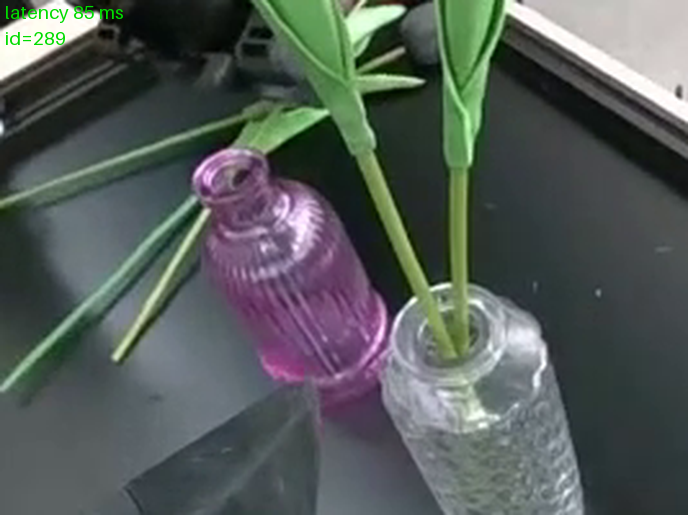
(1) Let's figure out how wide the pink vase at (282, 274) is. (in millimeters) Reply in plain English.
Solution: For the pink vase at (282, 274), the width is 56 mm.
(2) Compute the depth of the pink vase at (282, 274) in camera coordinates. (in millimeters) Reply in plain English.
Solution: Seen from the camera, the pink vase at (282, 274) lies at a depth of 340 mm.
